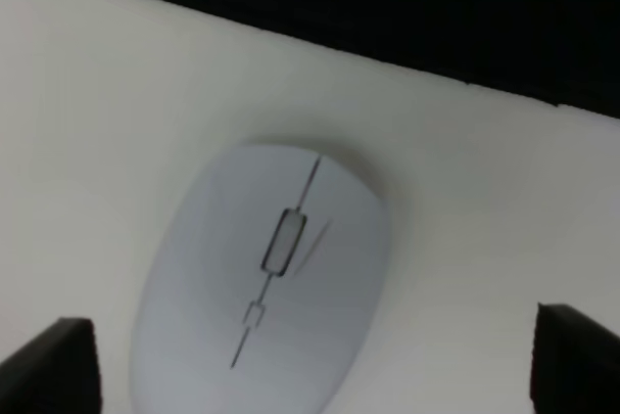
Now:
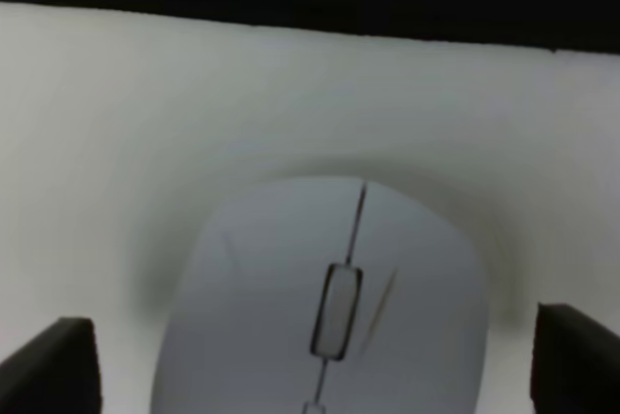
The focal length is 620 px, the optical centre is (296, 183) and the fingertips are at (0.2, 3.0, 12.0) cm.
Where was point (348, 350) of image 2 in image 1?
[287, 270]
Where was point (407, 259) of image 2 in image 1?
[337, 217]
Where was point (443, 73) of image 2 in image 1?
[390, 86]
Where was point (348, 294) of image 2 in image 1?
[294, 232]
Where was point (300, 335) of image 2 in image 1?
[254, 256]
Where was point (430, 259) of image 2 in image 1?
[354, 219]
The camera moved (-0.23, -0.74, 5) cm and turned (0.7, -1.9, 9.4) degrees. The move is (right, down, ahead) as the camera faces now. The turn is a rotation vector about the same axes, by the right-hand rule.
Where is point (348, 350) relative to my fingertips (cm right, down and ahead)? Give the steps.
Match in image 1: (287, 270)
Lens distortion: small
Corrected for the turn = (287, 270) rotated by (-0.7, 1.9, -9.4) degrees = (322, 276)
Parallax in y = 276 − 350 = -74 px
Pixels from centre = 276 − 183 = 93 px
Depth = (focal length × move down − pixels from centre × move ahead) ÷ parallax = (620 × (-0.74) − 93 × 5) ÷ (-74) = (-458.8 − 465) ÷ (-74) = -923.8 ÷ (-74) = 12.5 cm
Right of the camera = (x − centre x) × depth ÷ focal length = (348 − 296) × 12.5 ÷ 620 = 1.0 cm
Down from the camera = (y − centre y) × depth ÷ focal length = (350 − 183) × 12.5 ÷ 620 = 3.4 cm
Offset = (right, down, depth) − fingertips = (1.0, 3.4, 12.5) − (0.2, 3.0, 12.0) = (0.8, 0.4, 0.5) cm
Would the fingertips close on that exact spot? yes
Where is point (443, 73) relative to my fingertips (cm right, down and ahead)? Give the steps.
Match in image 1: (390, 86)
Lens distortion: small
Corrected for the turn = (390, 86) rotated by (-0.7, 1.9, -9.4) degrees = (394, 77)
Parallax in x = 394 − 443 = -49 px
Pixels from centre = 394 − 296 = 98 px
Depth = (focal length × move right − pixels from centre × move ahead) ÷ parallax = (620 × (-0.23) − 98 × 5) ÷ (-49) = (-142.6 − 490) ÷ (-49) = -632.6 ÷ (-49) = 12.9 cm
Right of the camera = (x − centre x) × depth ÷ focal length = (443 − 296) × 12.9 ÷ 620 = 3.1 cm
Down from the camera = (y − centre y) × depth ÷ focal length = (73 − 183) × 12.9 ÷ 620 = -2.3 cm
Offset = (right, down, depth) − fingertips = (3.1, -2.3, 12.9) − (0.2, 3.0, 12.0) = (2.9, -5.3, 0.9) cm
Would the fingertips close on that exact spot? no
